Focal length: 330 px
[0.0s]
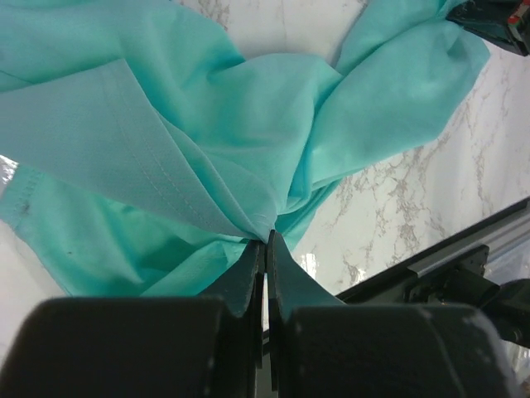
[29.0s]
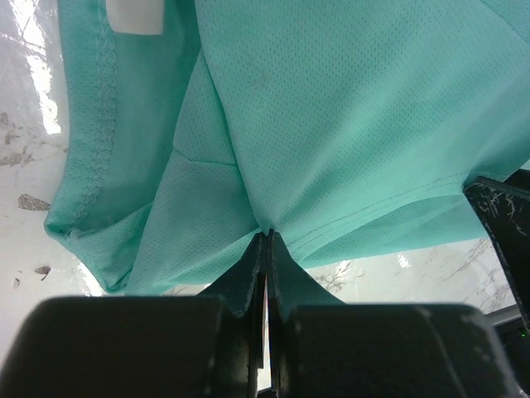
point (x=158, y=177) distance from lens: 124 mm
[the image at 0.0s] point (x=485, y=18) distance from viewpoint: 300 mm
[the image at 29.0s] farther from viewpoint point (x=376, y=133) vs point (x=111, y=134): point (x=376, y=133)
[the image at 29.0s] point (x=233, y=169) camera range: 129 mm
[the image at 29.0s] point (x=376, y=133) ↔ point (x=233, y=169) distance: 62 mm
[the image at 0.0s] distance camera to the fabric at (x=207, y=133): 236 mm
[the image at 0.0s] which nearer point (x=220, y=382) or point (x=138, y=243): point (x=220, y=382)
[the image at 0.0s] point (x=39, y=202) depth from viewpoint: 213 mm
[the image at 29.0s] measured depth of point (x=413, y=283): 267 mm
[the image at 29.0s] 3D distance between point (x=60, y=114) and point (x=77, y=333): 94 mm
